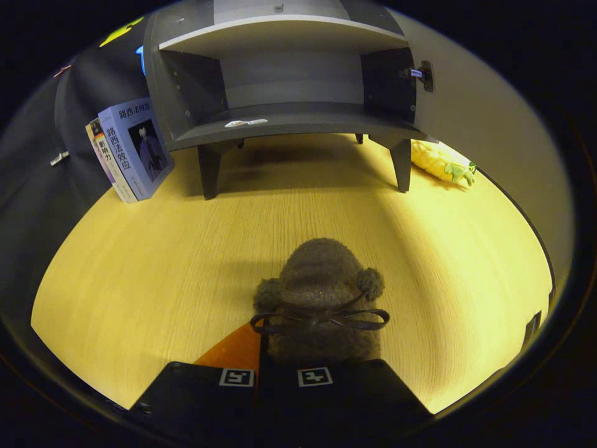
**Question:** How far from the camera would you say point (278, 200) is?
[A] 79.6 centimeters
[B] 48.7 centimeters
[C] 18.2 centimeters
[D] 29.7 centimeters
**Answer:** D

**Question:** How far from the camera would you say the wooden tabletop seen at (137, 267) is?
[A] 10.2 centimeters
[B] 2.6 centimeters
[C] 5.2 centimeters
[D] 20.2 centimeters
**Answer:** D

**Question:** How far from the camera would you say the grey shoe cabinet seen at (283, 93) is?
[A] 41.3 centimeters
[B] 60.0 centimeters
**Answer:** A

